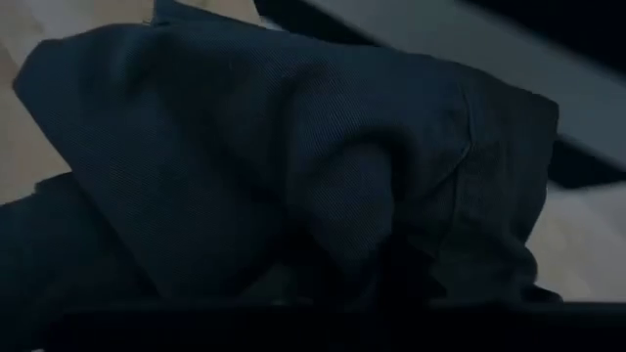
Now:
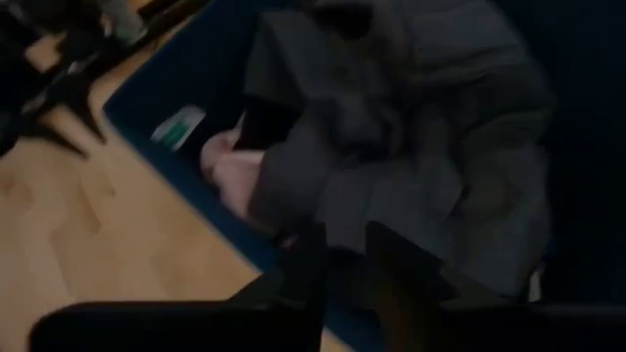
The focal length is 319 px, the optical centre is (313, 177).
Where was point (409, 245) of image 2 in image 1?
on the gripper
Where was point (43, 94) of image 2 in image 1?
out of view
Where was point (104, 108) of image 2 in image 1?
moved
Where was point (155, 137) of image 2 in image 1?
out of view
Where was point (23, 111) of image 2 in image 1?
out of view
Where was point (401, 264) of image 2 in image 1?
on the gripper
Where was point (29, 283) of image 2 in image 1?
out of view
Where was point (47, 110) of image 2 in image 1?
out of view
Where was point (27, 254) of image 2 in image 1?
out of view
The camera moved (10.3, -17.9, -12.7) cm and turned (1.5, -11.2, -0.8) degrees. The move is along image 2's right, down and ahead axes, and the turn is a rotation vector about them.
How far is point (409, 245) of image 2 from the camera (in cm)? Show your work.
Match in image 1: it moves with the camera, so can't triangulate
Depth by eye ≈ 8.3 cm
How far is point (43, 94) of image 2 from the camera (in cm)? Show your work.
Match in image 1: out of view, so can't triangulate
Depth by eye ≈ 35.0 cm
